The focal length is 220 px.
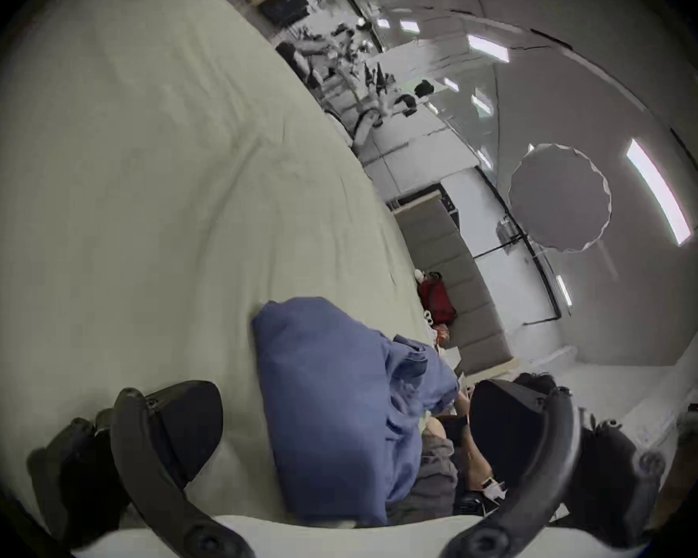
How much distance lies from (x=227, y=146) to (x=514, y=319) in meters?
7.261

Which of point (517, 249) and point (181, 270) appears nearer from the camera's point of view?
point (181, 270)

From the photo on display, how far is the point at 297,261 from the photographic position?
0.195 metres

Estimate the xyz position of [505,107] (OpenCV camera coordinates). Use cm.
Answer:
(497.3, -538.8, 450.1)

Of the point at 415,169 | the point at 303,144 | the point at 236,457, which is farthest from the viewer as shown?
the point at 415,169

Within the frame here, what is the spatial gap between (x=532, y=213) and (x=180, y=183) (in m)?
1.849

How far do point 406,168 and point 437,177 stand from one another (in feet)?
1.746

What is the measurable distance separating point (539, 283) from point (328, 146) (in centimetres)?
737.7

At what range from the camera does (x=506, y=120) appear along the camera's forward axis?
15.998ft

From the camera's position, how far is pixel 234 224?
0.137m

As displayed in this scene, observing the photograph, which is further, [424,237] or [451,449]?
[424,237]

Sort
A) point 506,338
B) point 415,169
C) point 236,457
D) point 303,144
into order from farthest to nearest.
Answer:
point 415,169 > point 506,338 > point 303,144 > point 236,457

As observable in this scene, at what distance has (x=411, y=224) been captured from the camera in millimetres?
1399

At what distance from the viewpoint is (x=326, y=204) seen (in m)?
0.323

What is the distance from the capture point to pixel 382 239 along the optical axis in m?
0.671

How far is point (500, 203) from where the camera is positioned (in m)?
6.078

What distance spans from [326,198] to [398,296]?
1.060 ft

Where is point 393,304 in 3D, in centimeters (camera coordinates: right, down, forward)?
(9.4, 5.5, 46.8)

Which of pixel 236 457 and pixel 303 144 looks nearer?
pixel 236 457

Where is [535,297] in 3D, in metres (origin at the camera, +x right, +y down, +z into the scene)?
(5.504, 0.573, 5.121)

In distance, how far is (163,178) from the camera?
9.0 centimetres

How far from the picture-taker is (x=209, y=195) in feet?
0.399

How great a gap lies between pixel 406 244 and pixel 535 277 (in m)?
6.535
